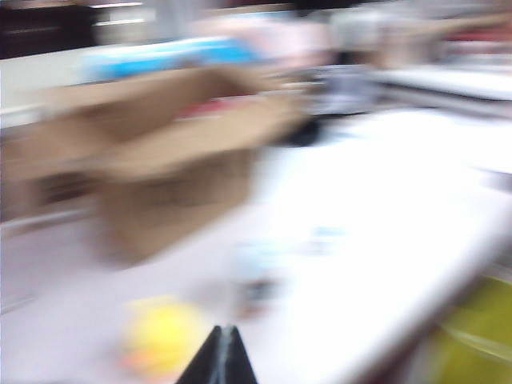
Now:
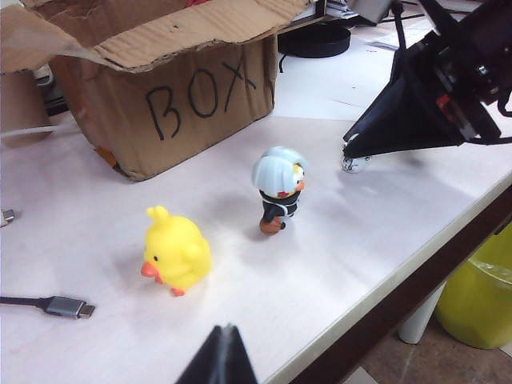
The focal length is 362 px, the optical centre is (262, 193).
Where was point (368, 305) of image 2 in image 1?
out of view
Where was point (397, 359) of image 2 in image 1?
out of view
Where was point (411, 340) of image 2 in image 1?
out of view
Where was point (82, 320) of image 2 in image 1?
out of view
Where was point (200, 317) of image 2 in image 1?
out of view
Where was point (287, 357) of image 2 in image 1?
out of view
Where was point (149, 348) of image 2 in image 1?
out of view
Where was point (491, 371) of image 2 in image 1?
out of view
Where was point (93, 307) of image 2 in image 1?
out of view
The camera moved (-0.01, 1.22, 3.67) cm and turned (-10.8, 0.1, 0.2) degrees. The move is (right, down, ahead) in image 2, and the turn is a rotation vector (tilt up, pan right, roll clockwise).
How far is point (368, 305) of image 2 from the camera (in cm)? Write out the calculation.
Match in image 1: out of view, so can't triangulate
Estimated depth ≈ 23.4 cm
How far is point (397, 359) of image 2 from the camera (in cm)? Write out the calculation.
Match in image 1: out of view, so can't triangulate
Estimated depth ≈ 88.4 cm
